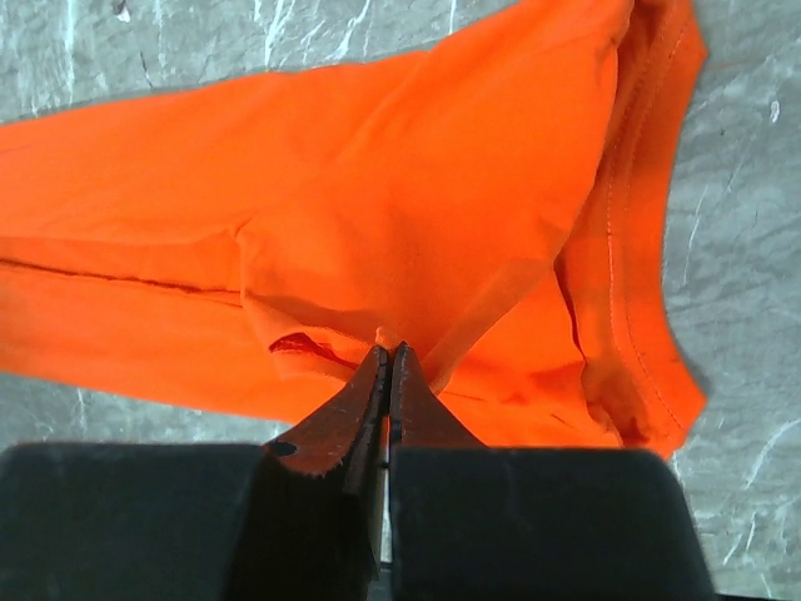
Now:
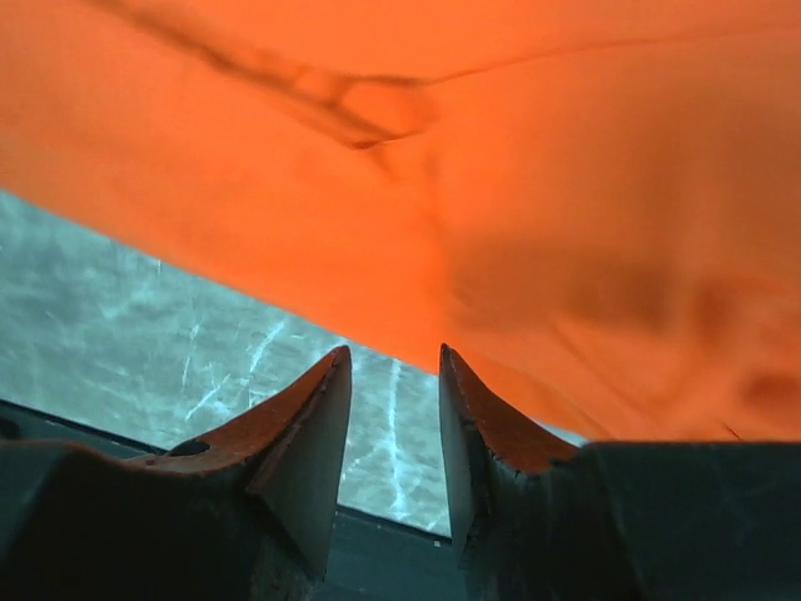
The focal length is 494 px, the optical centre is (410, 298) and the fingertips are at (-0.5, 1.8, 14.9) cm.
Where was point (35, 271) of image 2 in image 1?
[141, 438]
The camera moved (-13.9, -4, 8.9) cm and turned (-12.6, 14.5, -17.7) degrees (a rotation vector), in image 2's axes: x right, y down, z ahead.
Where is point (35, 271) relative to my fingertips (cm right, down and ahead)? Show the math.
In image 1: (141, 438)
Lens distortion: small
Corrected for the turn = (141, 438) rotated by (12.6, -14.5, 17.7) degrees = (-62, 219)
Shift in x = -62 − 35 = -97 px
Pixels from centre = -62 − 410 = -472 px
Depth = (focal length × move right − pixels from centre × move ahead) / shift = (494 × (-13.9) − (-472) × 8.9) / (-97) = (-6866.6 − (-4200.8)) / (-97) = -2665.8 / (-97) = 27.5 cm
Right of the camera ≈ -21.2 cm
Down from the camera ≈ -1.5 cm
From the fingertips = (right, down, depth) − fingertips = (-21.2, -1.5, 27.5) − (-0.5, 1.8, 14.9) = (-20.7, -3.3, 12.6) cm
Between the fingers? no
